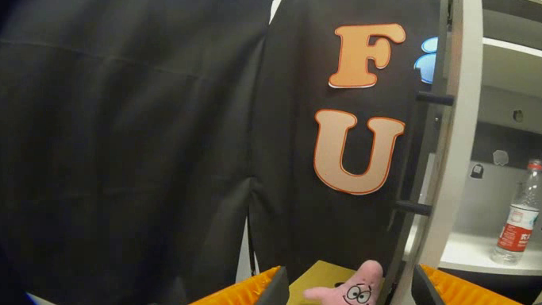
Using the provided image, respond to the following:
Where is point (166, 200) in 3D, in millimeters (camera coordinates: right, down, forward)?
(-315, 153, 690)

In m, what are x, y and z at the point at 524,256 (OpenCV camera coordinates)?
(0.480, 0.259, 0.272)

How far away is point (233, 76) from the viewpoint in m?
0.892

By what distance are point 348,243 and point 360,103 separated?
58.2cm

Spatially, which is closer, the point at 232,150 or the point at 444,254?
the point at 444,254

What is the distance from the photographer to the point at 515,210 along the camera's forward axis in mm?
269

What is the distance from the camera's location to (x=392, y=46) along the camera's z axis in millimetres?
771

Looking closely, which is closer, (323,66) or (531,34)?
(531,34)

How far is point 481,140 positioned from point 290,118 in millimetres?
671

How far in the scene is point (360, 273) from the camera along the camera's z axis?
1.616 ft

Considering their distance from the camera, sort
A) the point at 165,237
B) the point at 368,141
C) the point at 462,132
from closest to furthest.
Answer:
1. the point at 462,132
2. the point at 165,237
3. the point at 368,141

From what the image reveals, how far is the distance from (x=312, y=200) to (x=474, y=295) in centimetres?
85.3

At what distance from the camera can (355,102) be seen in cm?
83.4

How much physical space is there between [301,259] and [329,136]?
1.879 feet

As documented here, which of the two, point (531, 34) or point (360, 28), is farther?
point (360, 28)

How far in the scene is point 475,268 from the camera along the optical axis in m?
0.281

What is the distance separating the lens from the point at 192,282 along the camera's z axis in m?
0.739

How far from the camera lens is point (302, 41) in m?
0.957

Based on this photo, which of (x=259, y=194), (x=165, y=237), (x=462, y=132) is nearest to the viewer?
(x=462, y=132)

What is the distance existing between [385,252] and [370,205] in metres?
0.215

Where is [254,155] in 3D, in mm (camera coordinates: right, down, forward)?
(-65, 12, 978)

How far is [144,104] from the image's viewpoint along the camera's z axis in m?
0.613

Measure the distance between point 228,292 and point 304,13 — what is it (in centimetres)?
116.6
